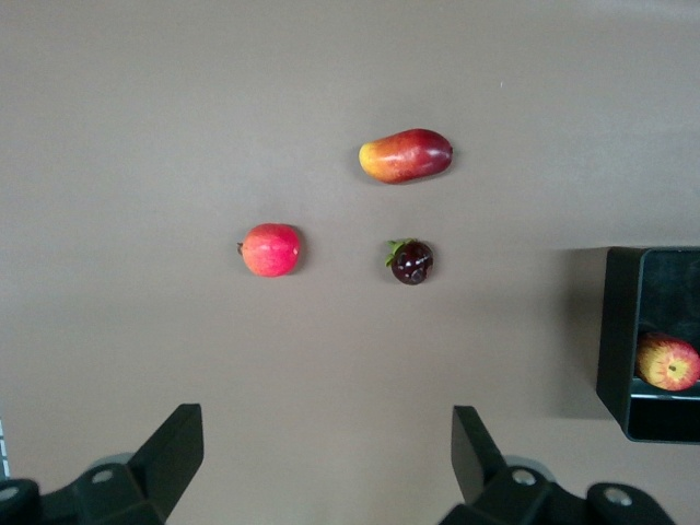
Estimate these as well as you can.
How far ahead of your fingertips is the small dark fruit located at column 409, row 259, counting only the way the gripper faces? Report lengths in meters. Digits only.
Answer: 0.411
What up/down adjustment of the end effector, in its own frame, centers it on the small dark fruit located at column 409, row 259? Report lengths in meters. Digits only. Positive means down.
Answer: -0.036
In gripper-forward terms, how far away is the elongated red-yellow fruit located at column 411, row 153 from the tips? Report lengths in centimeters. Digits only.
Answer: 39.3
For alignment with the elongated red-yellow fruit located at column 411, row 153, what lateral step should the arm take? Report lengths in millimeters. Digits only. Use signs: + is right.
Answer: 84
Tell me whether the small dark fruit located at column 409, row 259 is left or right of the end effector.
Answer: right
